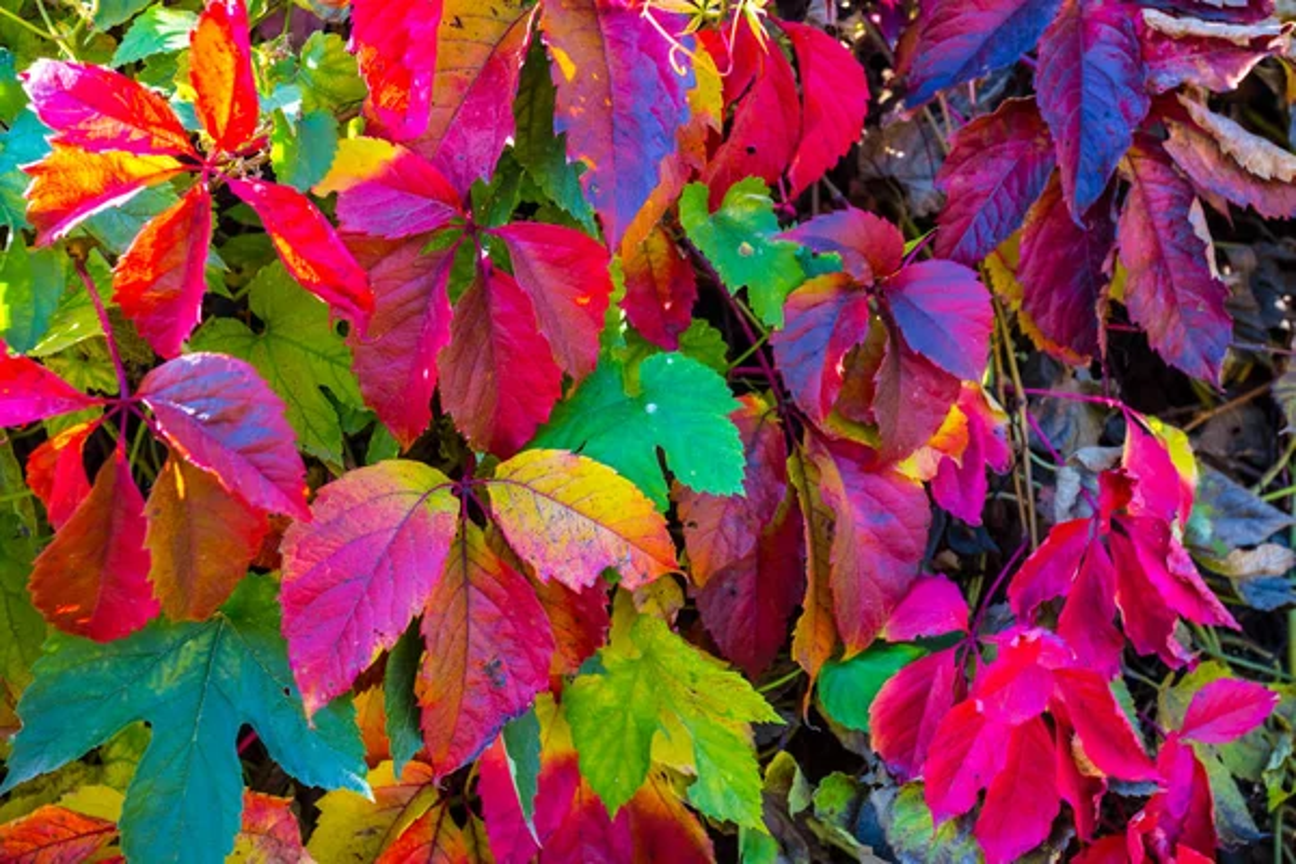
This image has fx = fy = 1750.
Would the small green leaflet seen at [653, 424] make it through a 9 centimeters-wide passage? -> Yes
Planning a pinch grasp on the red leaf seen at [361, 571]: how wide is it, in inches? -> Approximately 2.2 inches.
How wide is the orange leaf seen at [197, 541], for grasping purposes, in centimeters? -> It's about 4.2 centimeters across.
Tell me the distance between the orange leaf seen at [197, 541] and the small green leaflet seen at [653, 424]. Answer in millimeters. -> I get 184 millimeters.
